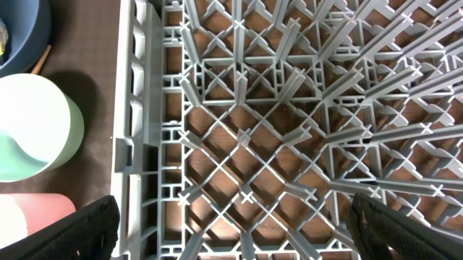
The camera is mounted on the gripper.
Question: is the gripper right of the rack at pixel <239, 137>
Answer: No

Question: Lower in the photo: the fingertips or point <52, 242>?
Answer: Point <52, 242>

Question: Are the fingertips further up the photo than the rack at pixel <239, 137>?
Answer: No

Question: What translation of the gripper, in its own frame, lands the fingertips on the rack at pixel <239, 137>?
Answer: 1.0 centimetres right, 5.1 centimetres down, 17.1 centimetres forward

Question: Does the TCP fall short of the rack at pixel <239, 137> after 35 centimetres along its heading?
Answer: No

